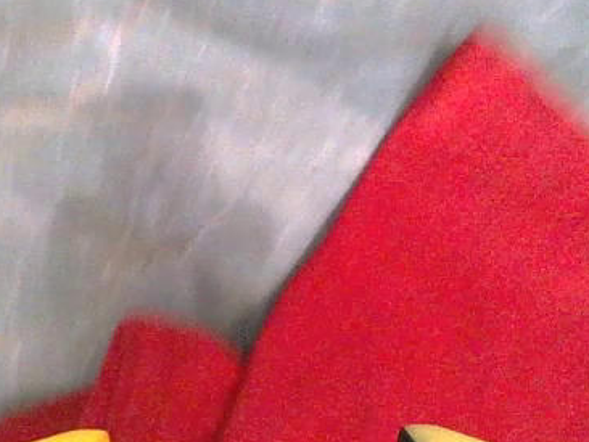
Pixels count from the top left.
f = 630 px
Is the gap between the camera and the spot at pixel (68, 333) smaller than 300 millimetres? Yes or no? yes
How far does the camera sit from the spot at pixel (144, 245)? A rough figure will do. Say it as you would aloud. one hundred sixty-three millimetres
Roughly how far is the spot at pixel (486, 232) from the spot at pixel (47, 8) in the actual scene? A rough figure will do. Say it as you would aloud. one hundred thirty millimetres
Give the 3D distance separating the spot at pixel (68, 333) and the spot at pixel (403, 420). A rough figure will do. Say it as you would aloud. ninety-six millimetres
Tell me the distance from the viewpoint to the spot at pixel (47, 8). A rough figure will do. Say it as you would aloud. one hundred forty-nine millimetres
Depth of the spot at pixel (556, 49) from the viewer? A rough figure will do. Say it as you would aloud. one hundred eighty millimetres
the depth at the spot at pixel (473, 338)? A rough figure will do. Say it as you would aloud. one hundred eighty-five millimetres
Need depth of the spot at pixel (486, 232) from the camera. A rough figure will do. Say it as you would aloud. one hundred eighty-one millimetres
